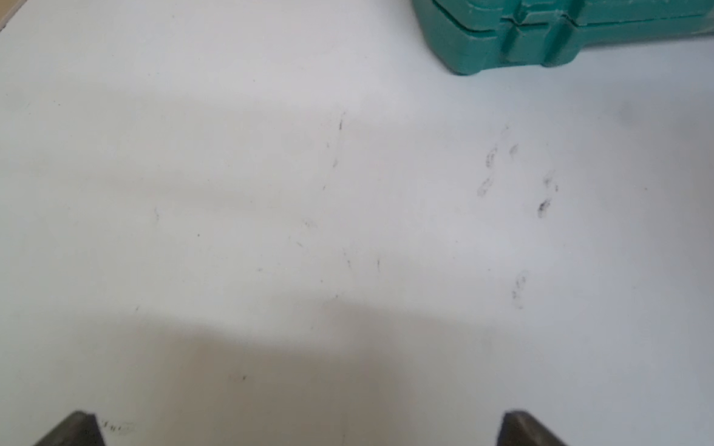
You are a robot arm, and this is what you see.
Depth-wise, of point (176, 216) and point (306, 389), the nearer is point (306, 389).
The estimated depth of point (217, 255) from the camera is 16.4 cm.
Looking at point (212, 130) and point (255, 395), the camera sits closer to point (255, 395).
